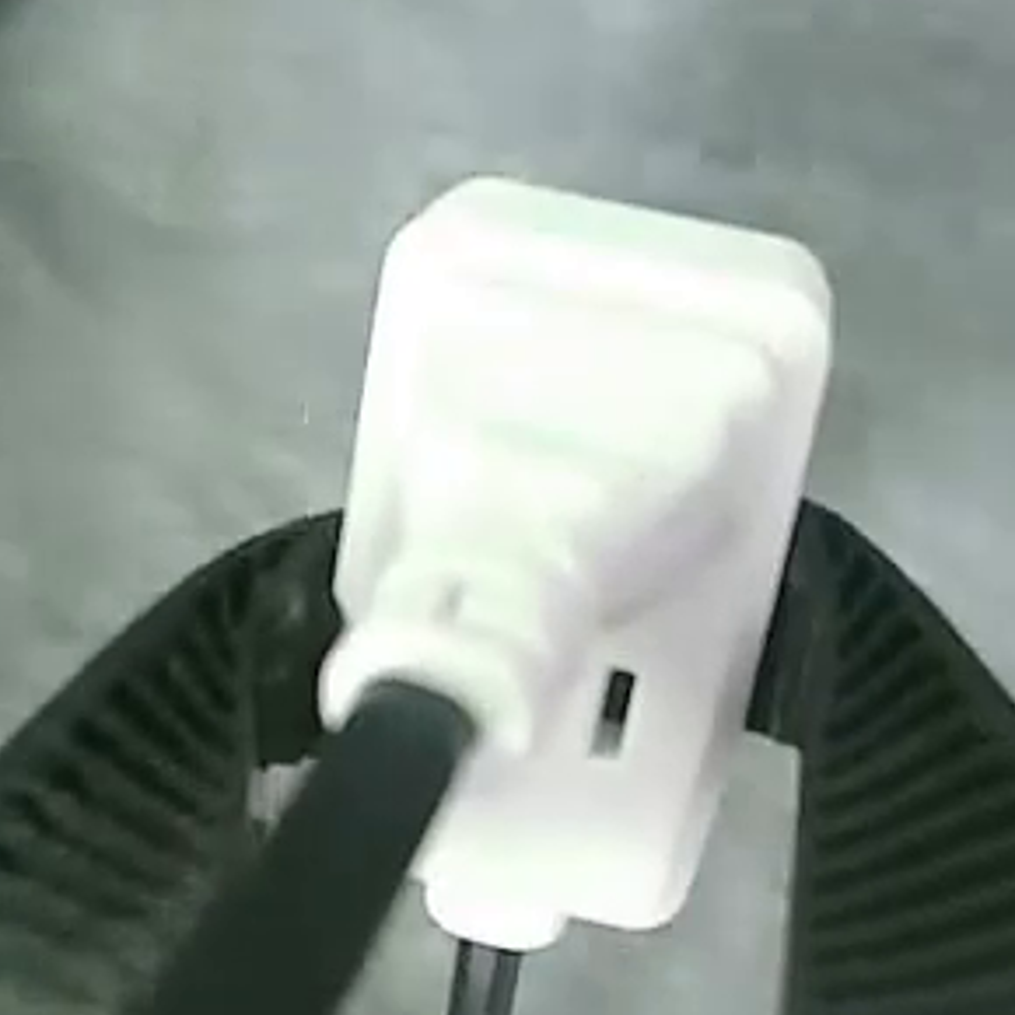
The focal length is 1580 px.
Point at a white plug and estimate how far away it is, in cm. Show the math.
Location: (593, 390)
Edge pixels: (482, 938), (628, 207)
Apparent size = sqrt((628 - 482)^2 + (938 - 207)^2) = 745 px
True size: about 5.7 cm
Depth = focal length * true size / apparent size = 1580 * 5.7 / 745 = 12.1 cm
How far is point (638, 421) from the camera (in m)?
0.110
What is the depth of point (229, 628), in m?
0.111
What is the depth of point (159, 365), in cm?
17.2
